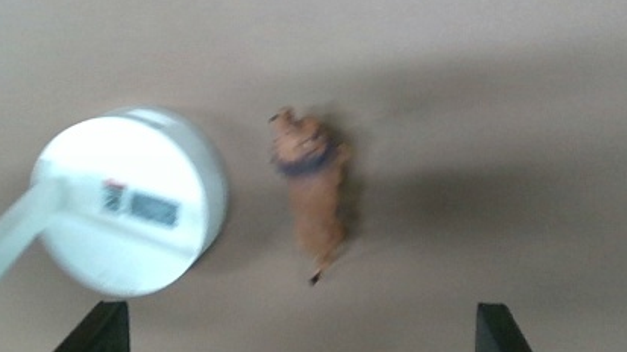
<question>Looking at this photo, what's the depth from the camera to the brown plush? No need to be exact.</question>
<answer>Roughly 304 millimeters.</answer>
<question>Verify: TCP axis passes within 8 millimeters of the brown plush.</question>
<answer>Nope.</answer>
